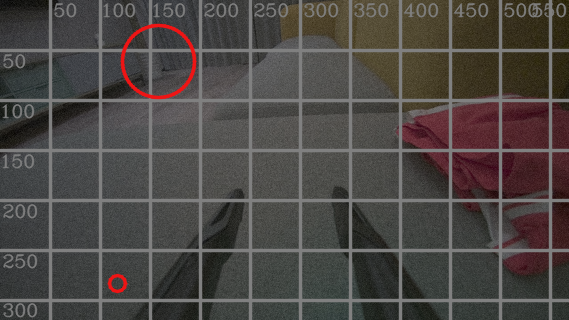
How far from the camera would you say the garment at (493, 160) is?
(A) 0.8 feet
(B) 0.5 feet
B
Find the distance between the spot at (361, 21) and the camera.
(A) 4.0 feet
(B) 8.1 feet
A
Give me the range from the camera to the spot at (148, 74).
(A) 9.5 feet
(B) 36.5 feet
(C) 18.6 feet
A
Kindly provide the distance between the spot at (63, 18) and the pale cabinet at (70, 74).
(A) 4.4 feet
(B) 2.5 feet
B
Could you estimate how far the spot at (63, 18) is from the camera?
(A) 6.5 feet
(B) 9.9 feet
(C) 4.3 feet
A
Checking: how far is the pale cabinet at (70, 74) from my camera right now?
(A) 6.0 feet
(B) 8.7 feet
A
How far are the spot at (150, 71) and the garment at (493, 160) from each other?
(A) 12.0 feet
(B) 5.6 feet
A
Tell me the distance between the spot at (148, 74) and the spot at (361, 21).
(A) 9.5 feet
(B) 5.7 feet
A
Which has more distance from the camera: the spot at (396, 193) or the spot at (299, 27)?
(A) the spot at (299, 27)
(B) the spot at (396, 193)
A
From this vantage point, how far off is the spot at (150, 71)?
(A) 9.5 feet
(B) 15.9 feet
A
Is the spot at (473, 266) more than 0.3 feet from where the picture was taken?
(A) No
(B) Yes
B
